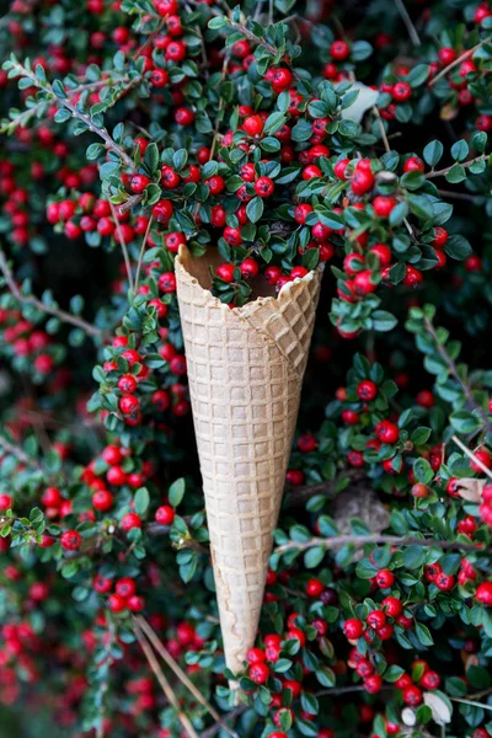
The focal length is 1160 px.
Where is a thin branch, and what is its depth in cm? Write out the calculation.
Position in the image: (374, 539)
Edge pixels: (278, 546), (480, 546)
Size in the image = 480 - 278 = 202 px
Real size: about 7.0 cm
Distance from the camera = focal length * real size / size in the image = 1160 * 7.0 / 202 = 40.2 cm
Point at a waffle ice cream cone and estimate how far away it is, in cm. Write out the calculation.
Position in the image: (242, 428)
Edge pixels: (217, 258), (235, 672)
Size in the image = sqrt((235 - 217)^2 + (672 - 258)^2) = 414 px
Real size: about 15.9 cm
Distance from the camera = focal length * real size / size in the image = 1160 * 15.9 / 414 = 44.6 cm
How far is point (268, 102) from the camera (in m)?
0.478
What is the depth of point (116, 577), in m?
0.506
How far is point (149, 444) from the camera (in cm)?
52.0
